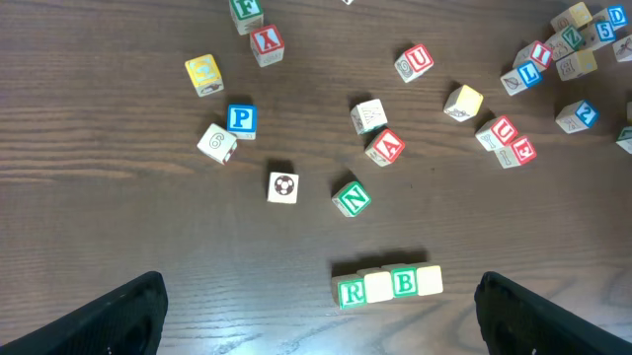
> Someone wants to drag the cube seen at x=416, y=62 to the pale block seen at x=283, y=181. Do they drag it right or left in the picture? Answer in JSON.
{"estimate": "left"}
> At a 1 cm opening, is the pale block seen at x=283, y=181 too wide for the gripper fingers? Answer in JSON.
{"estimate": true}
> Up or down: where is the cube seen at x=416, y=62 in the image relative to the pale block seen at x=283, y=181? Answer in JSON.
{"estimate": "up"}
